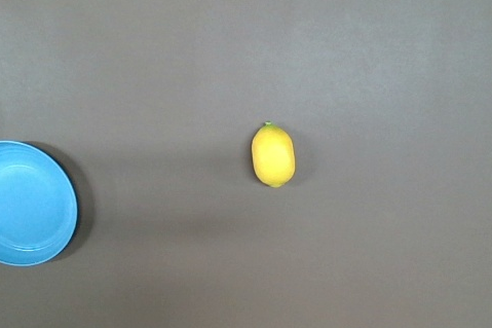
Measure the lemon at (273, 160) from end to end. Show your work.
Physical span ≈ 9.3 cm
Opposite edges: (269, 122), (276, 187)
Span in pixels = sqrt((276 - 269)^2 + (187 - 122)^2) = 65 px
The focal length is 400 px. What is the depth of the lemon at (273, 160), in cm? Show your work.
Depth = focal length * physical span / span in pixels = 400 * 9.3 / 65 = 57.2 cm
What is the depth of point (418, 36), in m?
0.554
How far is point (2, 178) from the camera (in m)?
0.609
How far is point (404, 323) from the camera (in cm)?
64.1
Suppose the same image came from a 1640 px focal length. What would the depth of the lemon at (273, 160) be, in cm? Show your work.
Depth = focal length * physical span / span in pixels = 1640 * 9.3 / 65 = 234.6 cm
